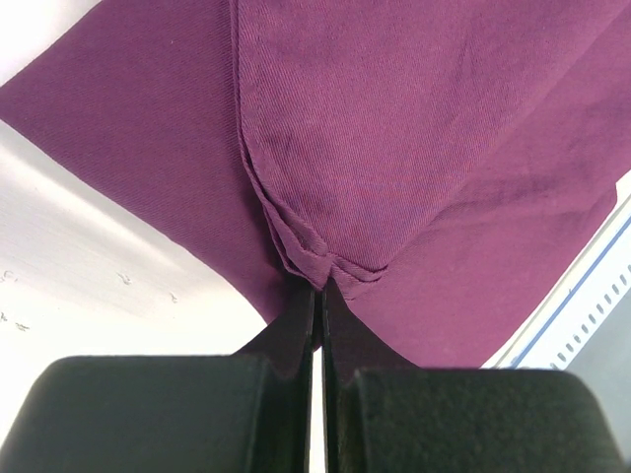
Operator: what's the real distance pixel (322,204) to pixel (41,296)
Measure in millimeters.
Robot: 124 millimeters.
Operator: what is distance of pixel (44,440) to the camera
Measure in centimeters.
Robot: 2.9 centimeters.
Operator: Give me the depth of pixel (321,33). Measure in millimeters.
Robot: 121 millimeters.
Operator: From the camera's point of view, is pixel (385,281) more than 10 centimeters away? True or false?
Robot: True.
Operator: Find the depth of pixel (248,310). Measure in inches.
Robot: 7.8 inches.
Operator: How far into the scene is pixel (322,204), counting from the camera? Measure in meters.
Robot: 0.131 meters.
